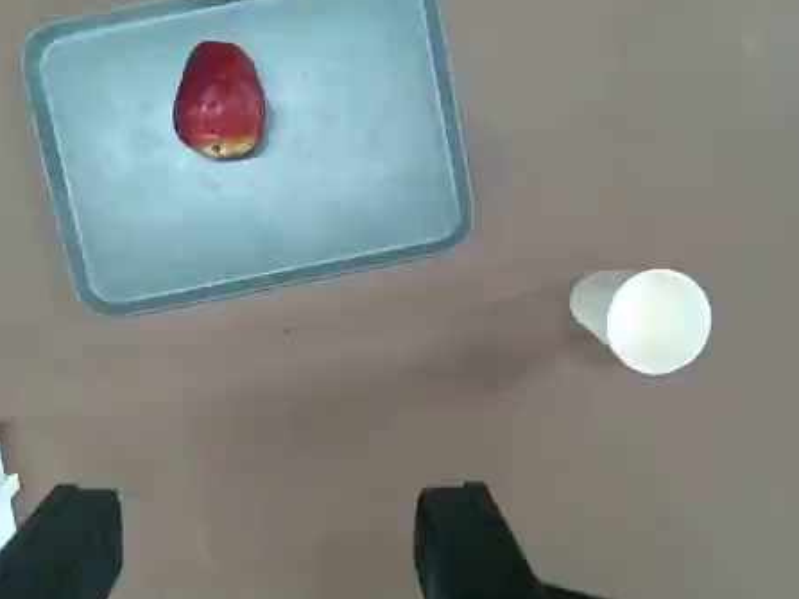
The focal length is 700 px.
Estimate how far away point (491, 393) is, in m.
0.62
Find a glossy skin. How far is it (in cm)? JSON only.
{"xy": [217, 110], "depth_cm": 51.2}
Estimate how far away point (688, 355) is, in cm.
51.5
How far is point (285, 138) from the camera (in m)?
0.59
